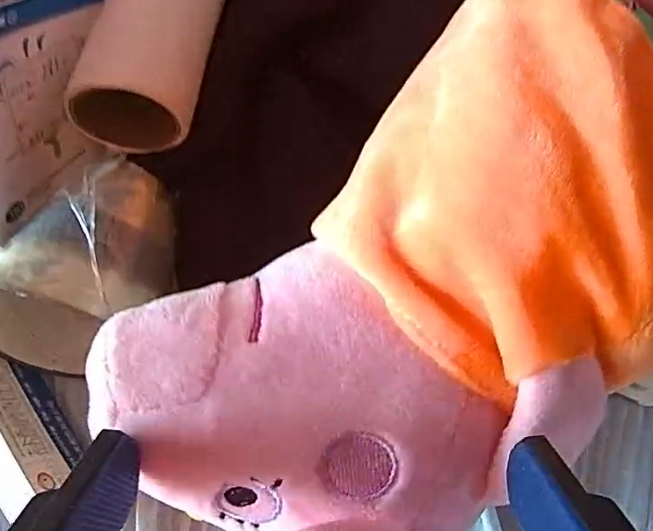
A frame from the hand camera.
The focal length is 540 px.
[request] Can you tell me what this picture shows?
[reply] A pink plush toy in orange clothing lies on its side in front of a gripper's two jaws, with a cardboard tube and other packaging nearby.
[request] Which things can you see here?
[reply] Plush toy, cardboard tube, clear plastic packaging, printed boxes or cards, dark cloth-like surface, gripper jaws
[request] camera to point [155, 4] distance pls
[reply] 16.2 cm.
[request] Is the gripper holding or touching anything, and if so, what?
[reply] Possibly touching the plush toy; its jaws are around the head
